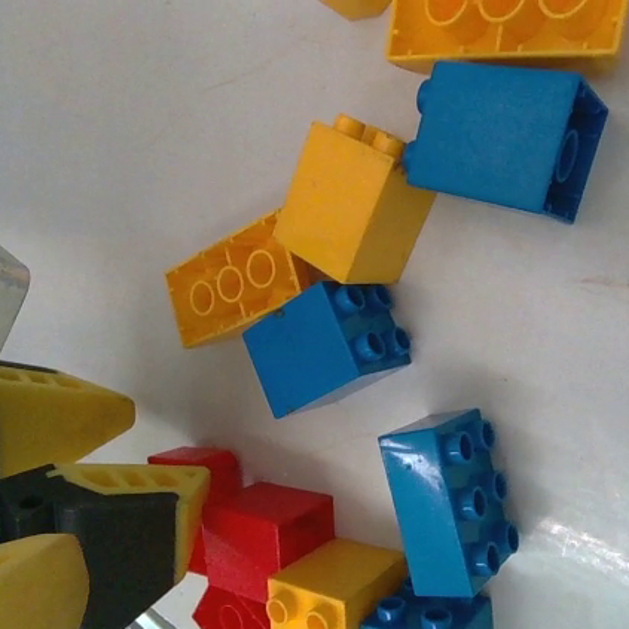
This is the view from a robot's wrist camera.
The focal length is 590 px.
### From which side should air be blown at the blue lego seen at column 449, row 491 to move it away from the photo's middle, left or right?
left

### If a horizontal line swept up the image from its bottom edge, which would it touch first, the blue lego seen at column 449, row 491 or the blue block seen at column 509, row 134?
the blue lego

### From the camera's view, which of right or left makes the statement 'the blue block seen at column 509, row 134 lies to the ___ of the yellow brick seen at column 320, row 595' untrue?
left

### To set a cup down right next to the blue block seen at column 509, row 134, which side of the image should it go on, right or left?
right

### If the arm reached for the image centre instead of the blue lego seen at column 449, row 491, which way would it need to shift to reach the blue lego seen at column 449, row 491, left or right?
right

